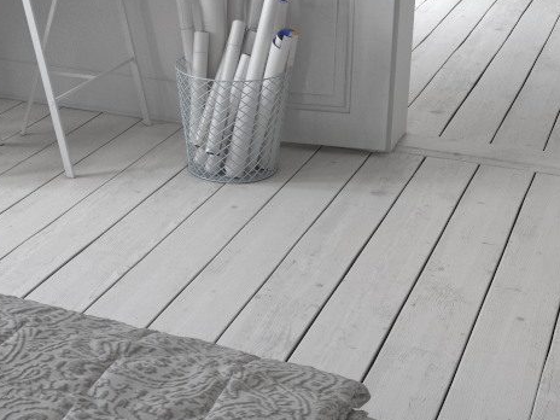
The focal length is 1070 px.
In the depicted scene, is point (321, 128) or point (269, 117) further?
point (321, 128)

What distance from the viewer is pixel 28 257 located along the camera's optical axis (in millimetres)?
2856

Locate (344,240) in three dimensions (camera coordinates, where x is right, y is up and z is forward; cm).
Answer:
(18, -8, 303)

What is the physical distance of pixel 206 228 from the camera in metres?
3.07

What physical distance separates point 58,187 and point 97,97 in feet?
2.54

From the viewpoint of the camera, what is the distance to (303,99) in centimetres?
362

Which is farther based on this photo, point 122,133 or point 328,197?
point 122,133

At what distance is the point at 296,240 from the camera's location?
3.02m

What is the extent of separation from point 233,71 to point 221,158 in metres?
0.28

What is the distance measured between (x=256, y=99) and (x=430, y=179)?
61cm

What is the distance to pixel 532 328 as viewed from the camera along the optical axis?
2.62 meters

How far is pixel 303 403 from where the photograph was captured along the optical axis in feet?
4.03

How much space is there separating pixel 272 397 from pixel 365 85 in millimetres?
2411

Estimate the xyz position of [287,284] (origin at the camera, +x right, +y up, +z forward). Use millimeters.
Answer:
(18, -188, 2779)

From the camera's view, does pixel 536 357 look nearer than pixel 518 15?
Yes

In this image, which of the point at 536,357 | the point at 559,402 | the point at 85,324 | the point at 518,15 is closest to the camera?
the point at 85,324

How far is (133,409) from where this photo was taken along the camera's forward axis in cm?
120

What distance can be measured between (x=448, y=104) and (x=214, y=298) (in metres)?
1.81

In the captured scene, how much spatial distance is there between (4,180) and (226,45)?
836 mm

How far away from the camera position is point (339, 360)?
246cm

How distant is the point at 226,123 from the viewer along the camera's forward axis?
337 cm

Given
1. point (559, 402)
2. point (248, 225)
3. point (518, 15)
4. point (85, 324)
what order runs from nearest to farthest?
point (85, 324), point (559, 402), point (248, 225), point (518, 15)

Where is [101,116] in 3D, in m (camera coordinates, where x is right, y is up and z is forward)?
(-0.67, 0.35, 3.96)
